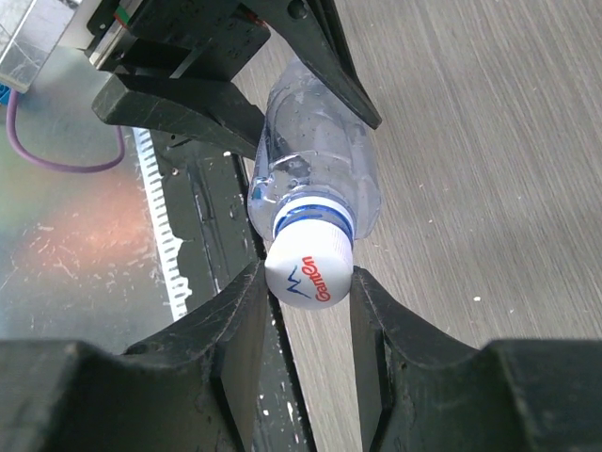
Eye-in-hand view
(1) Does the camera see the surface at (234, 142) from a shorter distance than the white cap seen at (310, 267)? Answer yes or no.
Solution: no
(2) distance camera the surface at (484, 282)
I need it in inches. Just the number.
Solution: 13.9
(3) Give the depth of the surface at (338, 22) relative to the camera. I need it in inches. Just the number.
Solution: 8.8
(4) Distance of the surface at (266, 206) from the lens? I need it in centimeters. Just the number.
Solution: 16.8
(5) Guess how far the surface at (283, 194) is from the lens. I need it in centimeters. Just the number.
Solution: 16.1
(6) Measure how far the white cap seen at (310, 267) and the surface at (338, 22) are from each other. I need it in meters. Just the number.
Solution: 0.155
